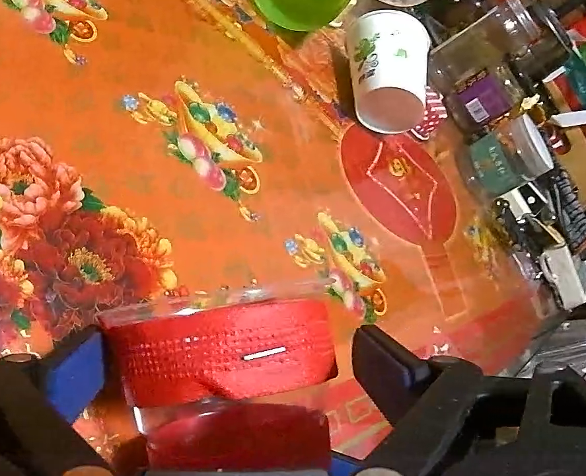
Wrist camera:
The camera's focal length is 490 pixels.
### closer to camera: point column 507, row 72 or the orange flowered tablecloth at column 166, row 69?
The orange flowered tablecloth at column 166, row 69

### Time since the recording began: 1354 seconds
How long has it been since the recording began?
It has been 1354 seconds since the recording began.

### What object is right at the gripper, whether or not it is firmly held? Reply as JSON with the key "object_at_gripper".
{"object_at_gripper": "clear object with a shiny red band"}

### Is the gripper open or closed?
The gripper is open, with its fingers spread apart.

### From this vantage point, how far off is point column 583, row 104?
91.2 centimetres

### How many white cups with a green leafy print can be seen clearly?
There is one white cup with a green leafy print.

